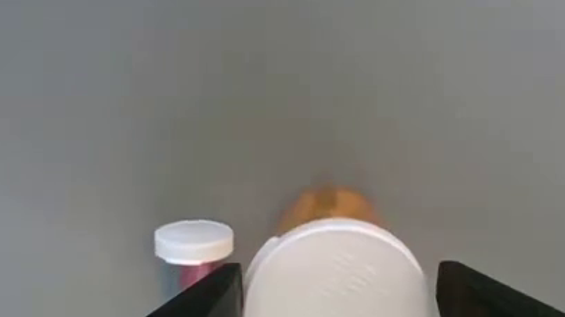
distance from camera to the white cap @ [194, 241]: 15.3 centimetres
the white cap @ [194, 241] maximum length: 2.6 centimetres
